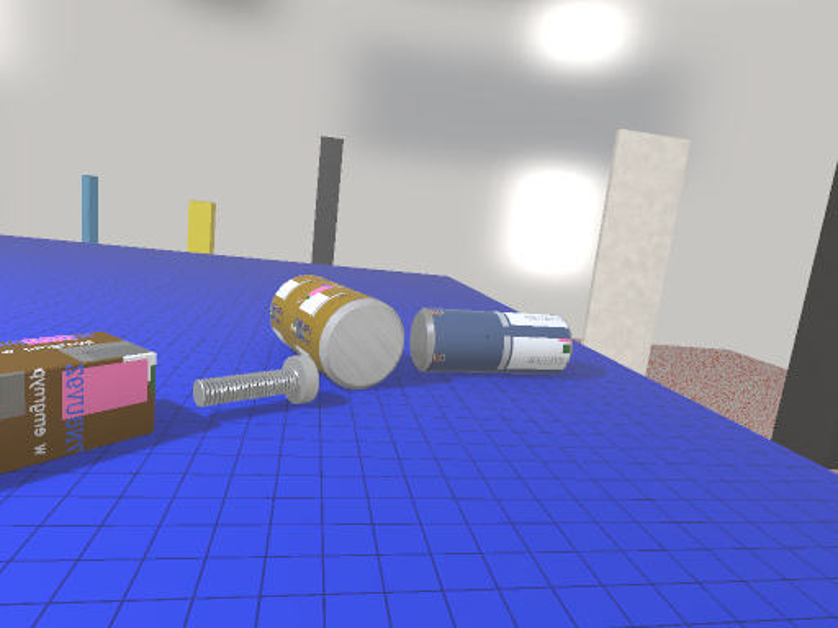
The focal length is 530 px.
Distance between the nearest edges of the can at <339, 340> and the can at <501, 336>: 2.9 cm
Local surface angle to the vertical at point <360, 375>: 0 deg
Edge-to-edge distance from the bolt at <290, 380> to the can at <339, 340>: 1.5 cm
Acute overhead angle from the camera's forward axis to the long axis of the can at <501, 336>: 71 deg
